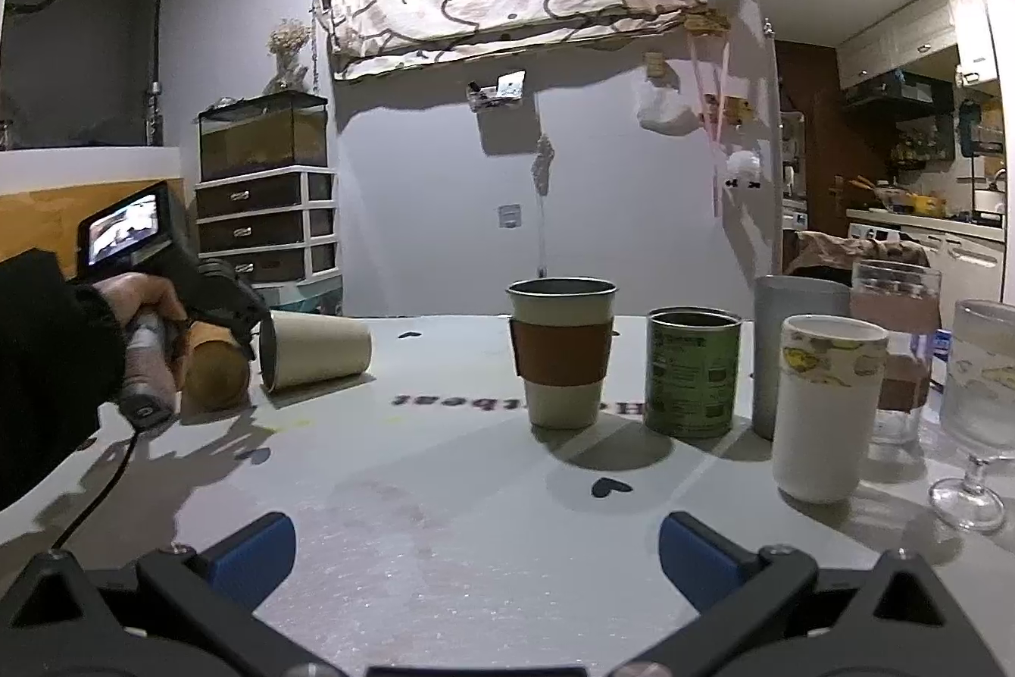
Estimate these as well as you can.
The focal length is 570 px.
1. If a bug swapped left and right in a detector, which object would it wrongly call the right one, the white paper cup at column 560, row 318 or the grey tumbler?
the white paper cup
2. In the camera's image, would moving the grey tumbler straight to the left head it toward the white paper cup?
yes
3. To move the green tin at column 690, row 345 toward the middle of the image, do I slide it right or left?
left
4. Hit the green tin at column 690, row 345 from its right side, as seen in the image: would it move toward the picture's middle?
yes
